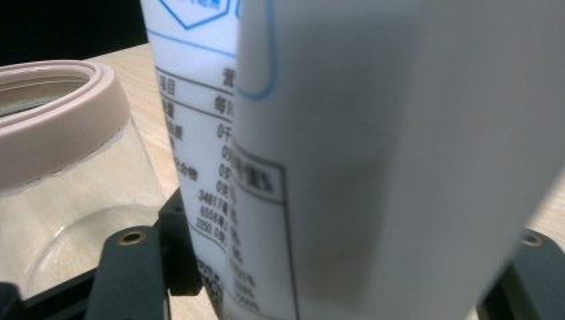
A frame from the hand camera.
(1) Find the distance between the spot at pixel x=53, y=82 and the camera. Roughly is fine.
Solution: 128 mm
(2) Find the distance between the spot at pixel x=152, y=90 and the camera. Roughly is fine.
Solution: 351 mm
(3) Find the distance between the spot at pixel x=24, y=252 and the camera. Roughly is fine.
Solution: 147 mm
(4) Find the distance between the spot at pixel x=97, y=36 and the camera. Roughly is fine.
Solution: 563 mm
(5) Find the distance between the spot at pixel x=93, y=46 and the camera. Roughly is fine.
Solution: 563 mm
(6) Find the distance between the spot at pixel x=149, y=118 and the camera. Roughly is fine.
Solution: 291 mm
